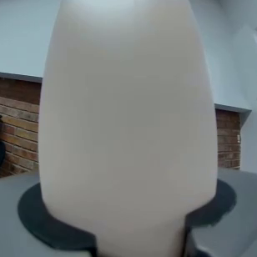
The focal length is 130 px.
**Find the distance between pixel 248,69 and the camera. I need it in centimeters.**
Maybe 70.1 cm.

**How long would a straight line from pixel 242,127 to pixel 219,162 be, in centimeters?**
Around 36.9 cm, point to point.

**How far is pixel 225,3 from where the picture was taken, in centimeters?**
79.9 cm or so.

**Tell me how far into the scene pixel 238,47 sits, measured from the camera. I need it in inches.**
Looks like 29.6 in.

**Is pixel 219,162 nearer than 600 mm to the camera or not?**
no

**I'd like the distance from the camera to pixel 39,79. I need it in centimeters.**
About 62.5 cm from the camera.

